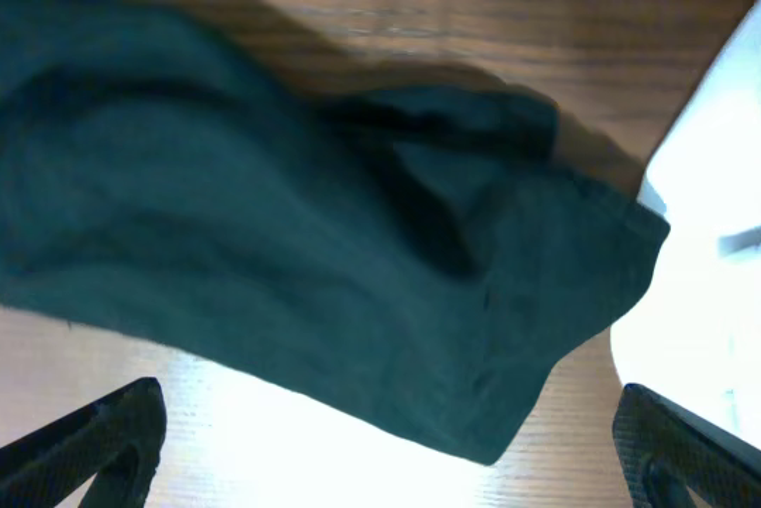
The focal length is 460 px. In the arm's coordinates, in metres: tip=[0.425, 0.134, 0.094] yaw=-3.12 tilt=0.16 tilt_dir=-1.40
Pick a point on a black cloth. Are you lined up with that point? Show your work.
Black cloth: pixel (354, 244)
Going straight down, the gripper lands at: (394, 300)
Gap right in the image ≈ -0.014 m
Gap up in the image ≈ 0.020 m
Image right, in the arm's axes = (cos(yaw), sin(yaw)) = (cos(-3.12), sin(-3.12)) = (-1.000, -0.022)
Image up, in the arm's axes = (-sin(yaw), cos(yaw)) = (0.022, -1.000)
Move = gap right × image right + gap up × image up = -0.014 × (-1.000, -0.022) + 0.020 × (0.022, -1.000) = (0.014, -0.020) m
New position = tip + move = (0.425, 0.134) + (0.014, -0.020) = (0.439, 0.114) m
Length of the move = √(0.014² + (-0.020)²) = 0.024 m
Lined up (within 0.02 m)? 0.024 ≥ 0.02, so no
